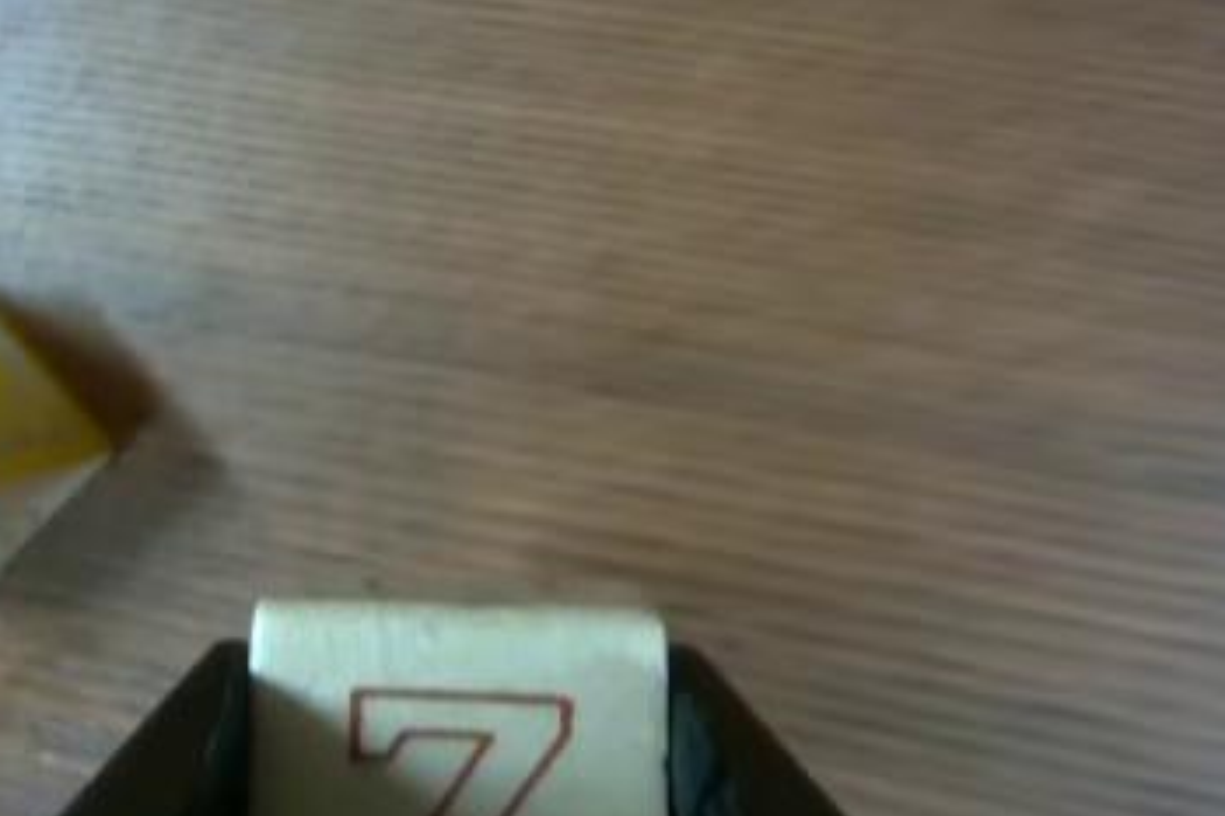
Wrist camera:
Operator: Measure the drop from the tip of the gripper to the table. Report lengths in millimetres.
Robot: The drop is 43 millimetres.
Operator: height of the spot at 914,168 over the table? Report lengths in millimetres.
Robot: Its height is 0 millimetres.
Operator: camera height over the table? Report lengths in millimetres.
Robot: The camera is at 136 millimetres.
